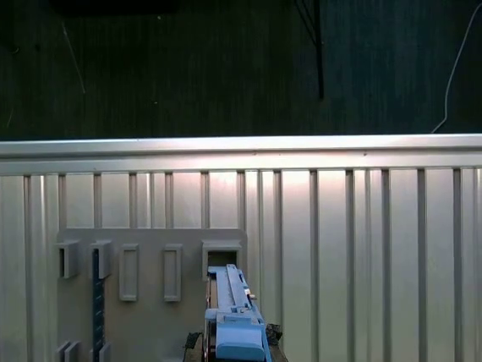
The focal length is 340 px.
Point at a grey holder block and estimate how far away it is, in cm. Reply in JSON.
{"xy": [172, 254], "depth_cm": 35.3}
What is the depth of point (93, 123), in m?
1.196
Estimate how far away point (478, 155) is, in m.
0.364
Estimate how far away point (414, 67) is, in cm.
118.9
